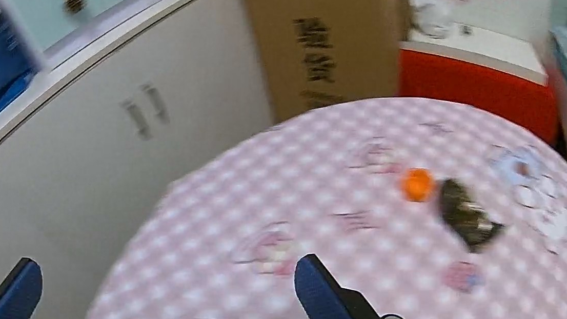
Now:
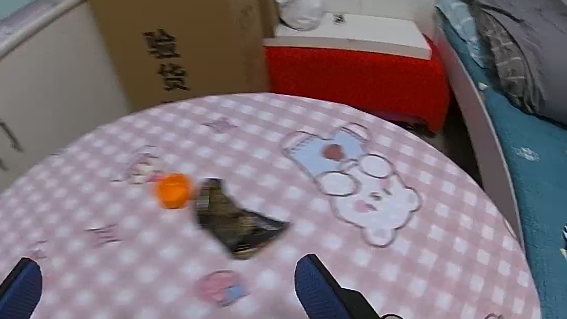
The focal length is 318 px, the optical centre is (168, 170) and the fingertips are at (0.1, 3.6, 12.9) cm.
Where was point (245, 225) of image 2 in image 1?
[480, 223]
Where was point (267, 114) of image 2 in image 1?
[472, 125]
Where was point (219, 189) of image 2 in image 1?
[462, 188]
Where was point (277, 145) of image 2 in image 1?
[483, 155]
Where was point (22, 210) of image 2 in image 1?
[243, 185]
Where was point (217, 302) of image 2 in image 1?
[462, 290]
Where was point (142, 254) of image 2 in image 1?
[397, 242]
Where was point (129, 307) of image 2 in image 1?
[391, 293]
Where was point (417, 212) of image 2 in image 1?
out of view
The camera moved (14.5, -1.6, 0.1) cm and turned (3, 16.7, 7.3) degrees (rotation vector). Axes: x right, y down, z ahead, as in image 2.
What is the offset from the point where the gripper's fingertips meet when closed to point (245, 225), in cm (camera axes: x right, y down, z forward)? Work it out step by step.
In image 1: (480, 223)
Lens distortion: too large to triangulate
Depth ≈ 21.1 cm
Right of the camera ≈ 5.3 cm
Down from the camera ≈ 3.8 cm
Offset = (right, down, depth) - fingertips = (5.3, 3.8, 21.1) - (0.1, 3.6, 12.9) = (5.2, 0.2, 8.2) cm
Between the fingers? no
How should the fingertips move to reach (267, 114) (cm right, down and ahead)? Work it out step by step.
In image 1: (472, 125)
Lens distortion: too large to triangulate
Depth ≈ 31.2 cm
Right of the camera ≈ 10.2 cm
Down from the camera ≈ -5.7 cm
Offset = (right, down, depth) - fingertips = (10.2, -5.7, 31.2) - (0.1, 3.6, 12.9) = (10.1, -9.3, 18.3) cm
Between the fingers? no
